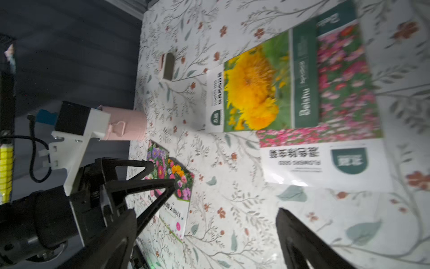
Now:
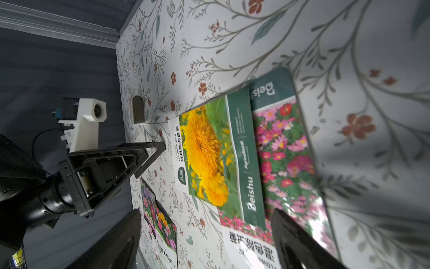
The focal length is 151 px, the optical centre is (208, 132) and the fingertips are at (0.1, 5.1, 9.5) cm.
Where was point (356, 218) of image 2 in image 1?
[397, 95]
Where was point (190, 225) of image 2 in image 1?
[215, 165]
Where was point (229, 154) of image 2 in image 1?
[284, 78]
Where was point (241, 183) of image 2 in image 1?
[295, 97]
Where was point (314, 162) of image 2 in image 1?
[367, 64]
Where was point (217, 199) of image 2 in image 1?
[262, 122]
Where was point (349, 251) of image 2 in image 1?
[388, 122]
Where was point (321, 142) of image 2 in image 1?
[374, 49]
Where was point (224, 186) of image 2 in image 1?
[274, 106]
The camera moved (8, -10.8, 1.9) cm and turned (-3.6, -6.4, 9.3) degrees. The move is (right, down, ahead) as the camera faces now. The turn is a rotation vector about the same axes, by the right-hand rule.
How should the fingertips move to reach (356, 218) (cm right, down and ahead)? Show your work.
Match in image 1: (397, 95)
Lens distortion: small
Without the rotation = (397, 95) rotated by (3.6, 6.4, -9.3) degrees = (442, 40)
Shift in y = 40 - 218 = -178 px
Pixels from centre = 40 - 132 = -92 px
Depth = (focal length · move down - pixels from centre · move ahead) / shift = (151 · (-10.8) - (-92) · 1.9) / (-178) = (-1630.8 - (-174.8)) / (-178) = -1456 / (-178) = 8.2 cm
Right of the camera ≈ 8.1 cm
Down from the camera ≈ 4.4 cm
From the fingertips = (right, down, depth) - fingertips = (8.1, 4.4, 8.2) - (0.1, 5.1, 9.5) = (8.0, -0.7, -1.3) cm
Would the fingertips close on that exact spot? no
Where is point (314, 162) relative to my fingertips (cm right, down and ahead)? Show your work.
Match in image 1: (367, 64)
Lens distortion: small
Without the rotation = (367, 64) rotated by (3.6, 6.4, -9.3) degrees = (398, 10)
Shift in y = 10 - 162 = -152 px
Pixels from centre = 10 - 132 = -122 px
Depth = (focal length · move down - pixels from centre · move ahead) / shift = (151 · (-10.8) - (-122) · 1.9) / (-152) = (-1630.8 - (-231.8)) / (-152) = -1399 / (-152) = 9.2 cm
Right of the camera = (x - centre x) · depth / focal length = (314 - 208) · 9.2 / 151 = 6.5 cm
Down from the camera = (y - centre y) · depth / focal length = (162 - 132) · 9.2 / 151 = 1.8 cm
From the fingertips = (right, down, depth) - fingertips = (6.5, 1.8, 9.2) - (0.1, 5.1, 9.5) = (6.4, -3.3, -0.3) cm
Would the fingertips close on that exact spot? no
